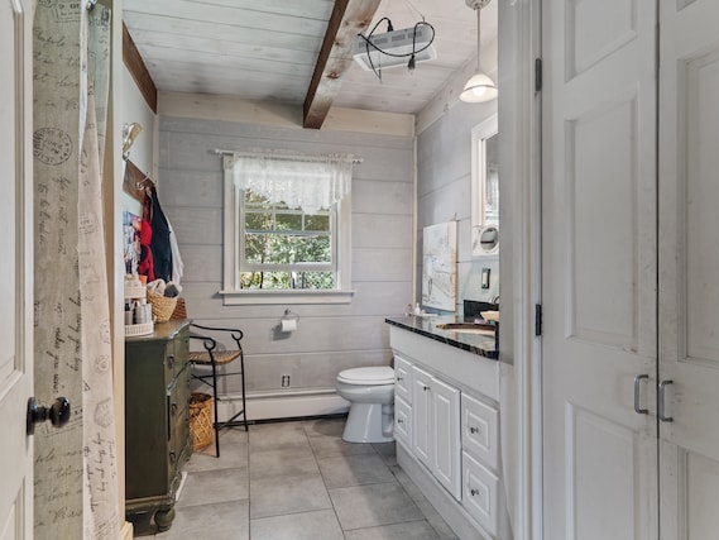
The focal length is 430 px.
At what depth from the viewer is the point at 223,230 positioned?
3.39 metres

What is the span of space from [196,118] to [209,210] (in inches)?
27.9

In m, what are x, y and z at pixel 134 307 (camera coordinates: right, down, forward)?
(-1.07, 0.18, 2.07)

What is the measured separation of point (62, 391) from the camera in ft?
3.56

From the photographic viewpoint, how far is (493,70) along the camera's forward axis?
2.61m

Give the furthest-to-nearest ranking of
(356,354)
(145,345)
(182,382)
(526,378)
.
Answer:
(356,354), (182,382), (145,345), (526,378)

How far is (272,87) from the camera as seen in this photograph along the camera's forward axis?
3214mm

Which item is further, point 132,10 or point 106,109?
point 132,10

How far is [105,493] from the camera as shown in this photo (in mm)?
1246

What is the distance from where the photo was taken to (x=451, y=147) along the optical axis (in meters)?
3.13

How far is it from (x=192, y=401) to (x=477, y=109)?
266 cm

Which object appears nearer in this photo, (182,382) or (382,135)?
(182,382)

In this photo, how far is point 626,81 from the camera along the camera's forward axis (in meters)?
1.07

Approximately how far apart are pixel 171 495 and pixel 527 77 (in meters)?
2.26

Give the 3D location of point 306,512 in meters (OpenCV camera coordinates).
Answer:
(-0.26, 1.20, 2.15)

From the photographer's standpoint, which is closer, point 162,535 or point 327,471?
point 162,535

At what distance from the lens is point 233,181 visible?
3.39m

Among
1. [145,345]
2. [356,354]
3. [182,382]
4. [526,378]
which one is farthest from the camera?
[356,354]

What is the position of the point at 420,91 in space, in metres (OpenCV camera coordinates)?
(0.46, -1.36, 3.31)

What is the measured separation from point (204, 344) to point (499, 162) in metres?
2.61

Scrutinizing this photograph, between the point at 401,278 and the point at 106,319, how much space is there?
106 inches

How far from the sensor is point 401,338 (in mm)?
2567

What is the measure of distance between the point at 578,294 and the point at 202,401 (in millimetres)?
2505
